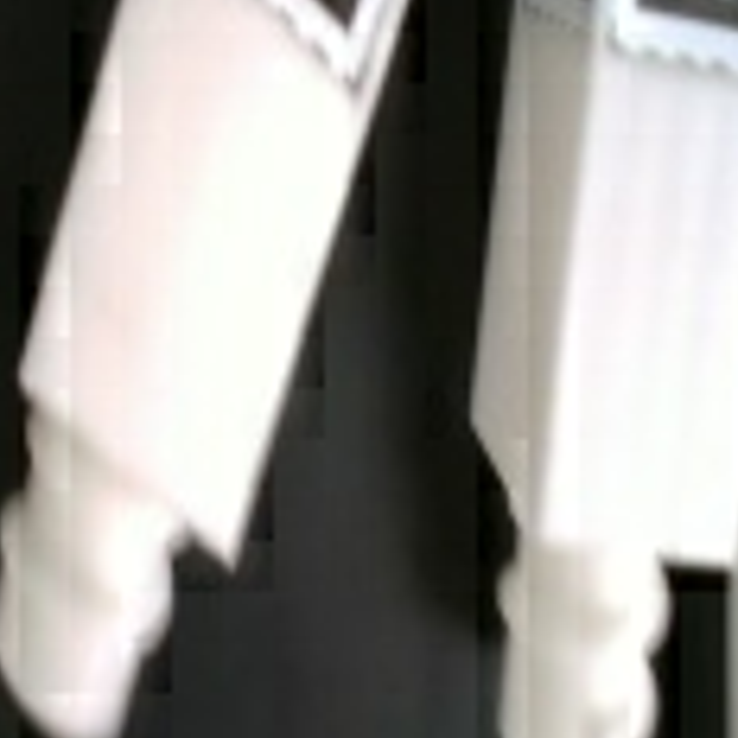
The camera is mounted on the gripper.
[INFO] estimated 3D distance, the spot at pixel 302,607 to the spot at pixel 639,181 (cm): 7
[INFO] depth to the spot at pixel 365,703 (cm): 17
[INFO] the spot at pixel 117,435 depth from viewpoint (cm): 13
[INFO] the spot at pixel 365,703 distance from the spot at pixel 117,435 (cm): 6
